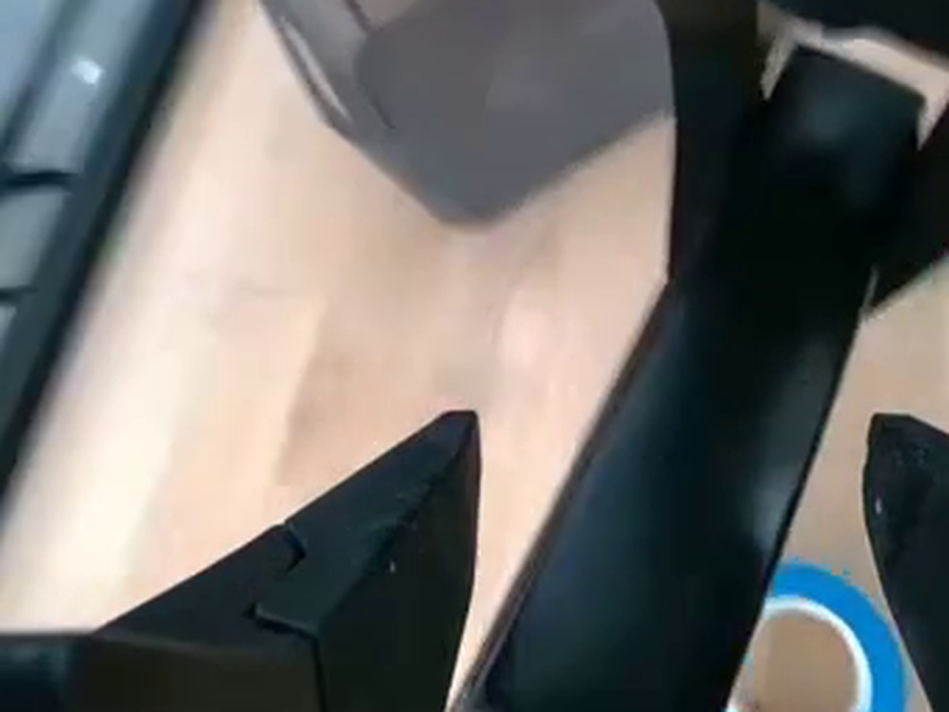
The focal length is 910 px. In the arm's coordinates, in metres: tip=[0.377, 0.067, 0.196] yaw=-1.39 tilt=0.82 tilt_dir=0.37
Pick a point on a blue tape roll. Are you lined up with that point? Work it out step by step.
Blue tape roll: pixel (813, 593)
Spot straight below the gripper: (679, 472)
Error right in the image ≈ 0.022 m
Error up in the image ≈ 0.004 m
Image right, in the arm's axes = (cos(yaw), sin(yaw)) = (cos(-1.39), sin(-1.39)) = (0.180, -0.984)
Image up, in the arm's axes = (-sin(yaw), cos(yaw)) = (0.984, 0.180)
Move = error right × image right + error up × image up = 0.022 × (0.180, -0.984) + 0.004 × (0.984, 0.180) = (0.008, -0.021) m
Goal = tip + move = (0.377, 0.067) + (0.008, -0.021) = (0.385, 0.046) m
Distance to move = √(0.008² + (-0.021)²) = 0.022 m
Lined up (within 0.02 m)? 0.022 ≥ 0.02, so no
